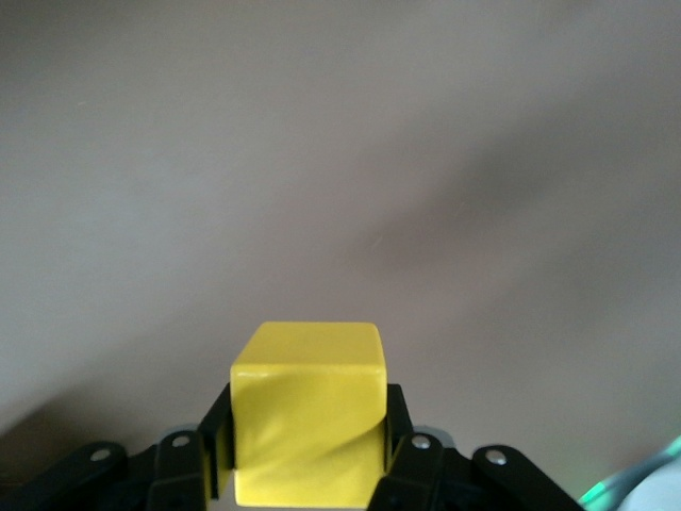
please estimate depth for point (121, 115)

413 millimeters, roughly.

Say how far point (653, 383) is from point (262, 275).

Roughly 520 millimeters in a straight line.

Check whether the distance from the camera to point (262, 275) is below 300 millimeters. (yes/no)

no

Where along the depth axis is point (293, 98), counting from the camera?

Somewhere near 418 millimeters.

